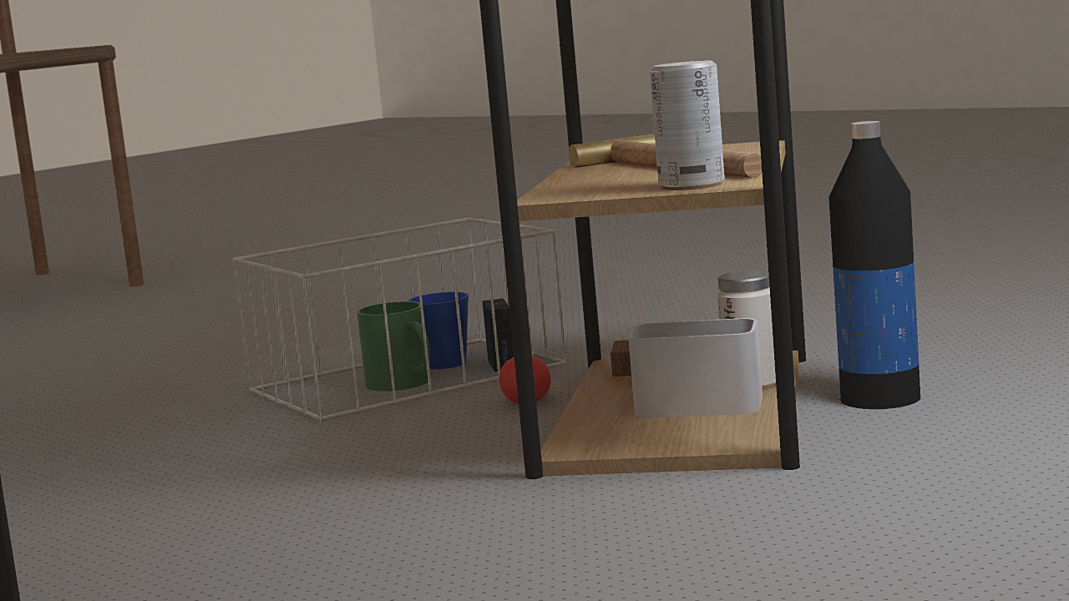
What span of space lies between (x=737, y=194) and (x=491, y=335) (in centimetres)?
63.4

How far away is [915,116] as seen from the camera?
5037mm

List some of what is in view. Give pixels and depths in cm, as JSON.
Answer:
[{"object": "bin", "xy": [696, 368], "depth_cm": 176.0}, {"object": "mug", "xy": [400, 345], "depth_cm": 207.5}]

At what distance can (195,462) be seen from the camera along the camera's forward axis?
183.4 centimetres

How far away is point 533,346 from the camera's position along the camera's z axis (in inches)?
89.23

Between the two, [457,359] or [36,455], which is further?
[457,359]

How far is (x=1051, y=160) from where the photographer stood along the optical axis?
3708 mm

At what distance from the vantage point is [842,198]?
176.0 cm

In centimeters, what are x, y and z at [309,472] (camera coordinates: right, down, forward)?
(-24.2, 18.5, 175.1)

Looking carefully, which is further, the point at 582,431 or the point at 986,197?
the point at 986,197

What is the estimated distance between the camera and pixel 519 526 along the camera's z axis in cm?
150.7

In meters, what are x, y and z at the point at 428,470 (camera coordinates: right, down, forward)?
(-0.112, 0.179, 1.715)

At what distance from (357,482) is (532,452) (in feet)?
0.633

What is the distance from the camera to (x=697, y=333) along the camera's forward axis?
72.21 inches

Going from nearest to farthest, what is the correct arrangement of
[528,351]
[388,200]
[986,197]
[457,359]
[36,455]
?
1. [528,351]
2. [36,455]
3. [457,359]
4. [986,197]
5. [388,200]

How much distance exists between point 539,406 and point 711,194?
464 millimetres

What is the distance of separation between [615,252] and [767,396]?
119.6 cm

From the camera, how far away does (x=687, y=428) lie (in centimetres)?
172.5
